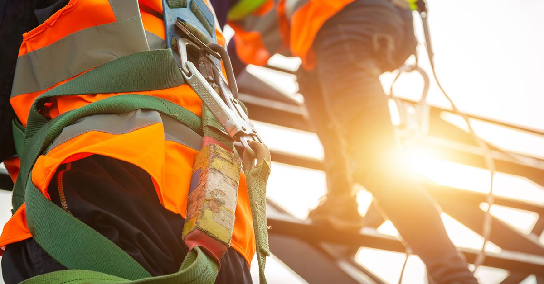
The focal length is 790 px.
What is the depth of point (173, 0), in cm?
136.9
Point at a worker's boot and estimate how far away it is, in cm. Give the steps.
Position in the image: (338, 213)
Endpoints: (310, 211), (362, 216)
Apparent size = sqrt((362 - 310)^2 + (216 - 211)^2) = 52 px
Real size: about 17.6 cm
Depth = focal length * real size / apparent size = 790 * 17.6 / 52 = 267.4 cm
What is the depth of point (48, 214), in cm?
109.6
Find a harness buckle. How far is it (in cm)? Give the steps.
Position in the image: (211, 96)
Endpoints: (176, 23), (255, 157)
Apparent size = sqrt((255 - 176)^2 + (157 - 23)^2) = 156 px
Real size: about 25.1 cm
Depth = focal length * real size / apparent size = 790 * 25.1 / 156 = 127.1 cm
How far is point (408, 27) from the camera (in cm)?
238.4
